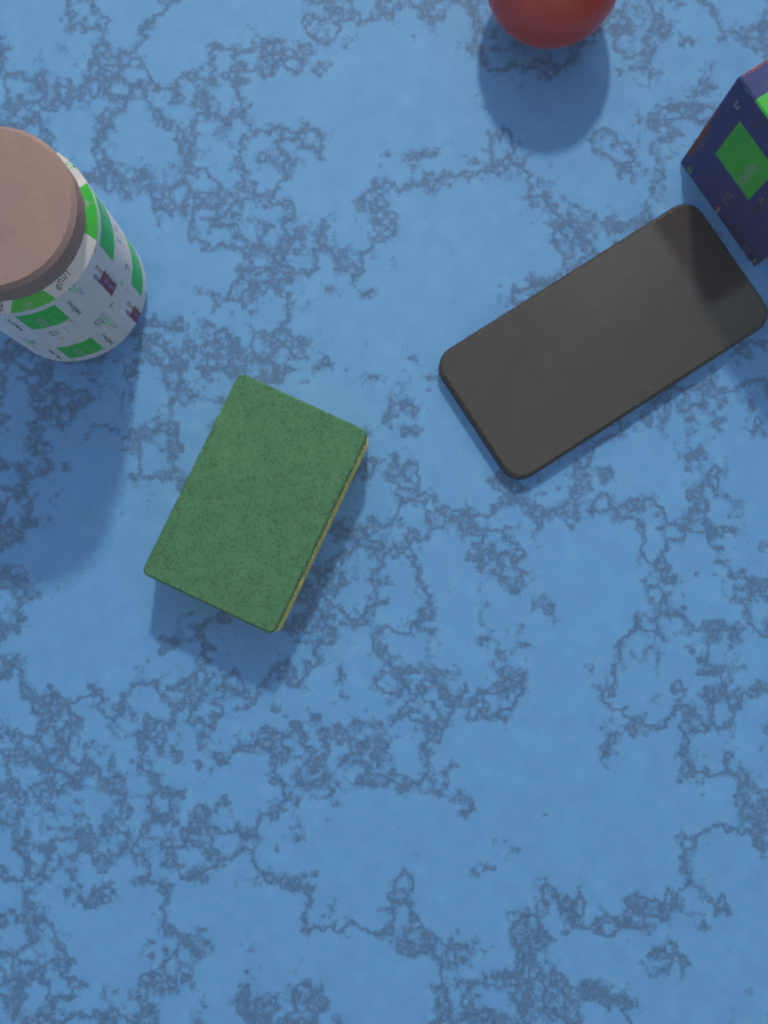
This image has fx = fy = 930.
I want to know how far the spot at 553,684 is from the camera.
=> It's roughly 46.7 centimetres from the lens.
Estimate the camera's range to the spot at 688,345.
=> Looks like 47.5 centimetres.
Range to the phone at 602,341?
=> Maybe 47.5 centimetres.
